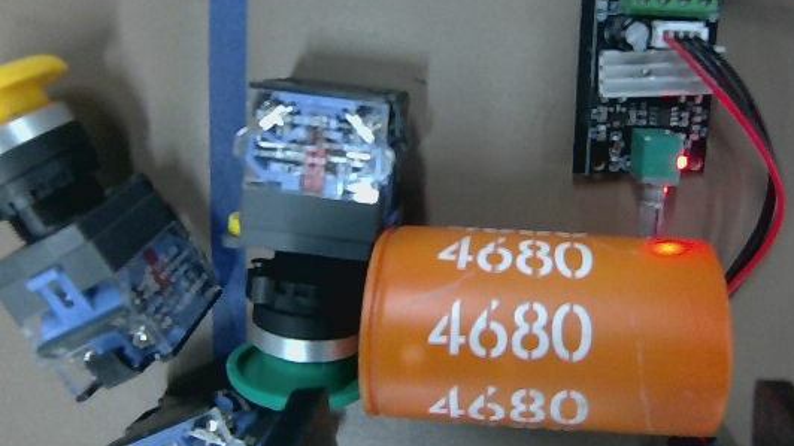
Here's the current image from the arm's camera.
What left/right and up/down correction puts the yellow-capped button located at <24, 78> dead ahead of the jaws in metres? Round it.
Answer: 0.12 metres left, 0.07 metres up.
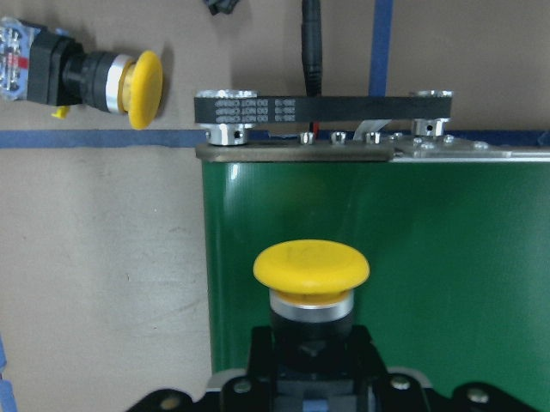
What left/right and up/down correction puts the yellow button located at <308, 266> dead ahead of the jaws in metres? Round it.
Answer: 0.00 metres left, 0.04 metres up.
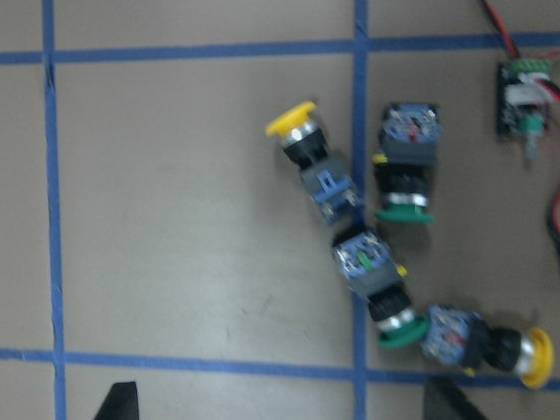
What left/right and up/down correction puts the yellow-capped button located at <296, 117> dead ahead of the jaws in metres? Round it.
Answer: 0.02 metres right, 0.11 metres up.
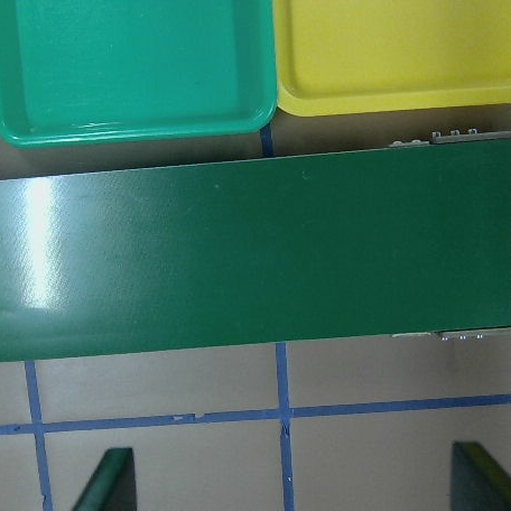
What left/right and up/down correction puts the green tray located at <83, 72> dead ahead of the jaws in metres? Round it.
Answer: 0.16 metres left, 0.20 metres up.
